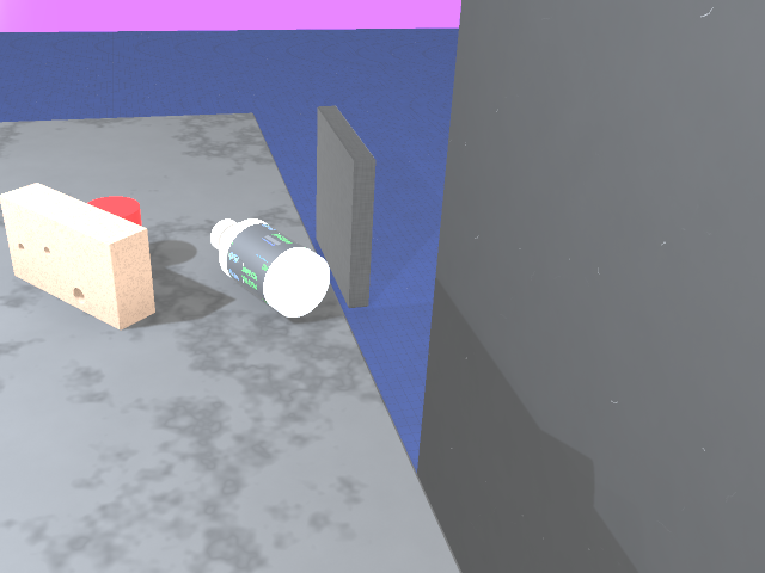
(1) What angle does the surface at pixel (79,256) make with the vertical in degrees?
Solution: 0
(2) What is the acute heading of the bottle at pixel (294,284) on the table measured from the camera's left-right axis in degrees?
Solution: 49
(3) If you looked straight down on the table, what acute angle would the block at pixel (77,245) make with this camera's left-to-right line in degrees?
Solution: 35
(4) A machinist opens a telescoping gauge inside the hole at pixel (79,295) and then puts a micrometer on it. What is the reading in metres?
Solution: 0.014
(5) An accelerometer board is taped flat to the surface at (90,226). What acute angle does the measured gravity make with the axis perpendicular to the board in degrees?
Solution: 0
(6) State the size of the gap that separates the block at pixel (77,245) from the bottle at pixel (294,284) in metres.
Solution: 0.065
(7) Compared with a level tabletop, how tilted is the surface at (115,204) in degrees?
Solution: 0
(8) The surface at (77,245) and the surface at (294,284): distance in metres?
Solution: 0.172
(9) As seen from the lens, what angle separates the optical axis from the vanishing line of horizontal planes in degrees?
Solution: 29
